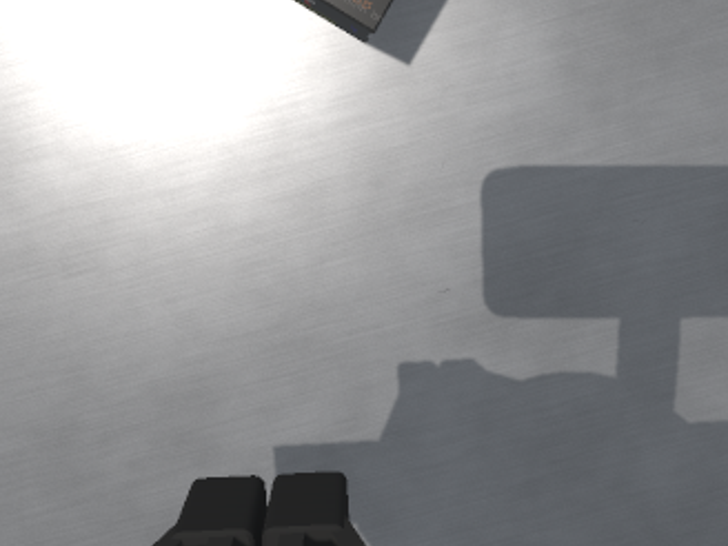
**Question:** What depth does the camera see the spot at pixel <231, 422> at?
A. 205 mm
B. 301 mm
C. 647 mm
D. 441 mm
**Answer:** B. 301 mm

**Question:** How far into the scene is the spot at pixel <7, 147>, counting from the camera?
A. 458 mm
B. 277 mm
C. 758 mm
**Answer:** B. 277 mm

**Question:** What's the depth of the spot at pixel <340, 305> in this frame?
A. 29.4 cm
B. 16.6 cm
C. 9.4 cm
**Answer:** A. 29.4 cm

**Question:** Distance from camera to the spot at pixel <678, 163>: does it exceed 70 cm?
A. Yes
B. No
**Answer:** B. No

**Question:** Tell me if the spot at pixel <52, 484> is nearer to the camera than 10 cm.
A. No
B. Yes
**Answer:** A. No

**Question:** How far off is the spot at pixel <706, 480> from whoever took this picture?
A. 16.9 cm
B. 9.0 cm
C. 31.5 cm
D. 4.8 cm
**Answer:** C. 31.5 cm

